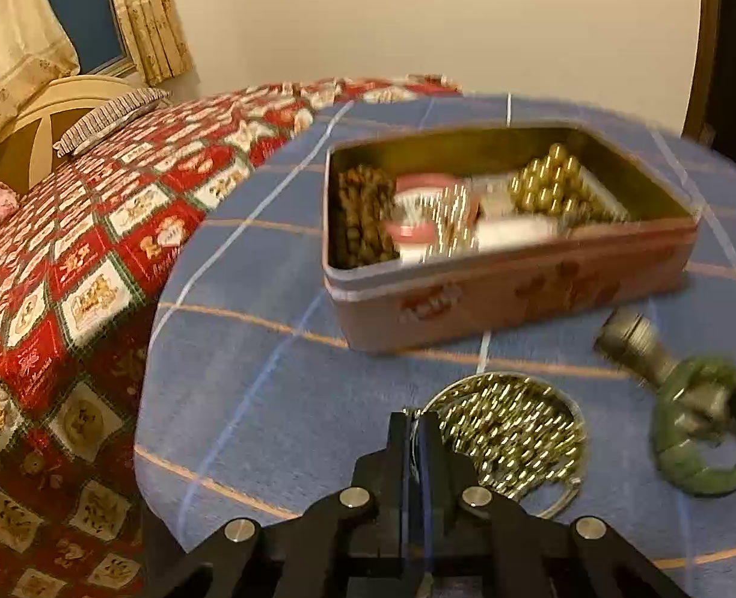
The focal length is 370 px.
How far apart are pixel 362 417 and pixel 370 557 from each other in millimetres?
85

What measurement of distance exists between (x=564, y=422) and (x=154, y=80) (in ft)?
7.823

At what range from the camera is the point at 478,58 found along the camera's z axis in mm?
1232

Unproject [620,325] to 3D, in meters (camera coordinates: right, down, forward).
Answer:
(0.109, 0.010, 0.133)

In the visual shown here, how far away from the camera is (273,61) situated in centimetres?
192.5

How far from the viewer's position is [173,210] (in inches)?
14.06

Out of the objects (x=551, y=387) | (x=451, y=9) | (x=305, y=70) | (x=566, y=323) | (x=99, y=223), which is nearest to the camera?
(x=551, y=387)

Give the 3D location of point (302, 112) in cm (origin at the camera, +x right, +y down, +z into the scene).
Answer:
(-9.5, -25.7, 46.0)

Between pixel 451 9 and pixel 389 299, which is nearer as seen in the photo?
pixel 389 299

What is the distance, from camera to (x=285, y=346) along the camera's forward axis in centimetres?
17.8

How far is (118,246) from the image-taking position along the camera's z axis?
1.082ft

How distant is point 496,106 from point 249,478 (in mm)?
458

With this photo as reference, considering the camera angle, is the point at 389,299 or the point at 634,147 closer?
the point at 389,299

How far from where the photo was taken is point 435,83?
596 millimetres

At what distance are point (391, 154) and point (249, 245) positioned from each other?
0.121 metres

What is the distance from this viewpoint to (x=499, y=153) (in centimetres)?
26.2

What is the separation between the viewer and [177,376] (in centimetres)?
17.0
